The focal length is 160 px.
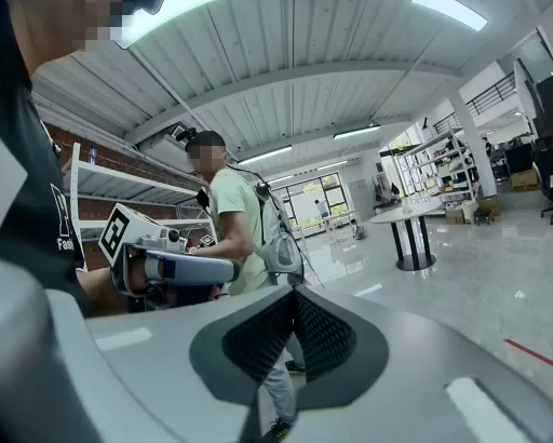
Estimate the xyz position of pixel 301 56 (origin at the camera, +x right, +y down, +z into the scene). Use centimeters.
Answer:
(25.5, -201.4, 143.6)

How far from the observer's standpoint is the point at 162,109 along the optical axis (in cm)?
175.0

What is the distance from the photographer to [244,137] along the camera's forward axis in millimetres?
3141

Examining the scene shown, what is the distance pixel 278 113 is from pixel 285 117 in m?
0.223

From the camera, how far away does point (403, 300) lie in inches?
52.03

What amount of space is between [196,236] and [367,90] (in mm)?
4501

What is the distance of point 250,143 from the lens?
11.265 feet

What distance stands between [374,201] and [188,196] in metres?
5.540

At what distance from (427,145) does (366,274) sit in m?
3.613

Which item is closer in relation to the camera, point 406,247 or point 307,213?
point 406,247

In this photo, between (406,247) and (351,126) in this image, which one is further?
(351,126)

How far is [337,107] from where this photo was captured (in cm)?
267.7

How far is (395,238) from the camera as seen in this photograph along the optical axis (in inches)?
82.44

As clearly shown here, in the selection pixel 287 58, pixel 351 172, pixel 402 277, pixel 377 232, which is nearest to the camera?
pixel 287 58

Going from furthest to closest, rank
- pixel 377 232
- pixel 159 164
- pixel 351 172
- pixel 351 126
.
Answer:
1. pixel 351 172
2. pixel 377 232
3. pixel 351 126
4. pixel 159 164

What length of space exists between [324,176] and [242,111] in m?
3.829

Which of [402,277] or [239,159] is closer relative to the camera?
[402,277]

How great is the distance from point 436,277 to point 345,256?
2.023m

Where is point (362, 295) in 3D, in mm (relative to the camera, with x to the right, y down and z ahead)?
(1028, 929, 1767)

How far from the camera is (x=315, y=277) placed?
287.7 centimetres

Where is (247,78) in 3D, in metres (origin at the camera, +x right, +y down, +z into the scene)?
(-0.410, -1.785, 1.639)

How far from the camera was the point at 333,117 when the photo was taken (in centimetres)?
302.9

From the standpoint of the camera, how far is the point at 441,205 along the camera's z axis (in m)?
1.403
